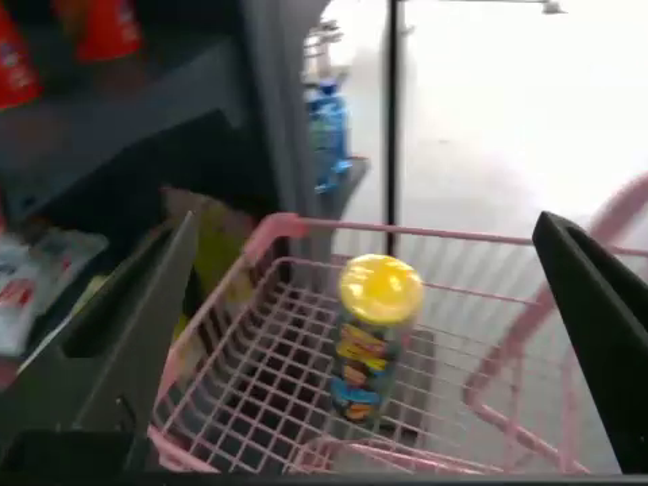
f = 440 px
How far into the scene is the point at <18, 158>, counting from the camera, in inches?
around 11.6 in
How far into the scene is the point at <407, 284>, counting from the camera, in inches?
around 14.1 in
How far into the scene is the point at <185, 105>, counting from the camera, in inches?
around 16.9 in
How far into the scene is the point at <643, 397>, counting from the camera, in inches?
around 3.2 in
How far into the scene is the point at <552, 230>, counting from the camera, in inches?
around 4.7 in
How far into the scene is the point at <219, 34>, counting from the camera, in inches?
around 18.3 in
